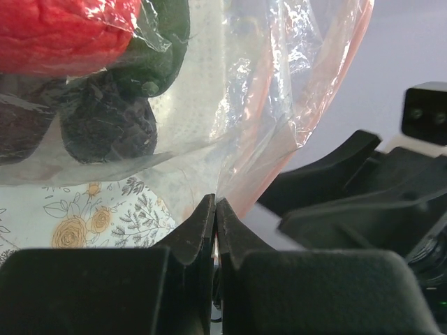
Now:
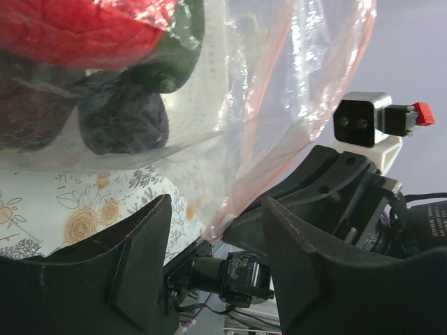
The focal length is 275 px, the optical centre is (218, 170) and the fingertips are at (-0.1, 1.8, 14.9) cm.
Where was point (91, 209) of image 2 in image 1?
[81, 218]
